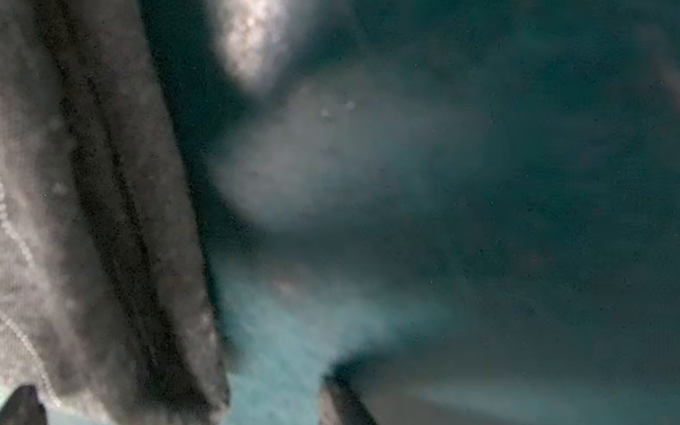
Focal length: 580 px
Which is the more distant of the point at (582, 410) and the point at (472, 156)?
1. the point at (582, 410) 2. the point at (472, 156)
Answer:
1
Does the point at (660, 242) appear deeper in the image than the point at (359, 351)?
1. Yes 2. No
Answer:
2
Compute the depth of the point at (272, 241) in camera coordinates.
1. 2.0 centimetres 2. 8.6 centimetres 3. 4.2 centimetres
Answer:
2
depth from camera for the point at (197, 328)
1. 8.5 centimetres 2. 17.7 centimetres
Answer:
1
Is the camera more than 10 centimetres away from the point at (114, 9)?
1. Yes 2. No
Answer:
2
Tell me the distance between the point at (472, 156) and the point at (272, 241).
Answer:
3.1 centimetres
